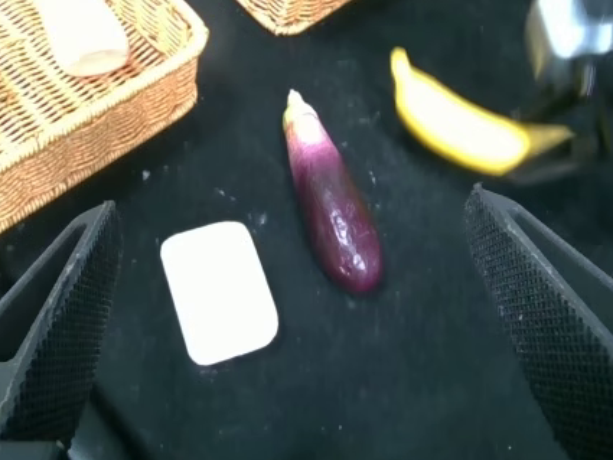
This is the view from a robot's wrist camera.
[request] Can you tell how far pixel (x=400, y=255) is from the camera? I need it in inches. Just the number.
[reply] 14.3
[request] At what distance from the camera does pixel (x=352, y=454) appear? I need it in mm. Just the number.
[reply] 295
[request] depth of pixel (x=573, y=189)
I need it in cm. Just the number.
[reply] 43.9
